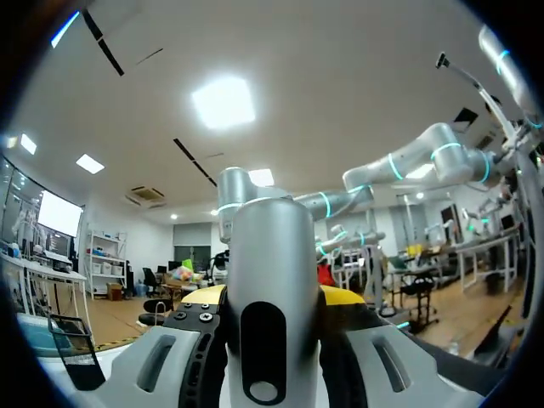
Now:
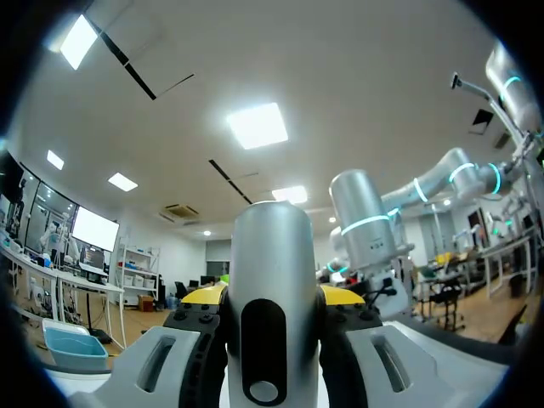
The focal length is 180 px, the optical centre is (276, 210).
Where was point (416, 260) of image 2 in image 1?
[386, 250]
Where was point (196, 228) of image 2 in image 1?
[163, 211]
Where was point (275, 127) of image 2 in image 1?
[243, 106]
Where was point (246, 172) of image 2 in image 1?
[211, 153]
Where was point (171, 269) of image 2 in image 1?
[138, 255]
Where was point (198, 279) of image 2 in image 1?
[166, 264]
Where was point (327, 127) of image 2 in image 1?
[298, 108]
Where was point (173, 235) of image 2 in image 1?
[140, 219]
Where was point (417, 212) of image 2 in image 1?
[389, 202]
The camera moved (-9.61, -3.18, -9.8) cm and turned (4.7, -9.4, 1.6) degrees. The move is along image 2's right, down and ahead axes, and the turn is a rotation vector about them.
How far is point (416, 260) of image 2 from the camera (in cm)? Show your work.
Same point in image 1: (386, 250)
Lens distortion: too large to triangulate
Depth ~ 425.1 cm
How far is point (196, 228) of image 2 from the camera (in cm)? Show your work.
Same point in image 1: (163, 211)
Lens distortion: too large to triangulate
Depth ~ 490.3 cm
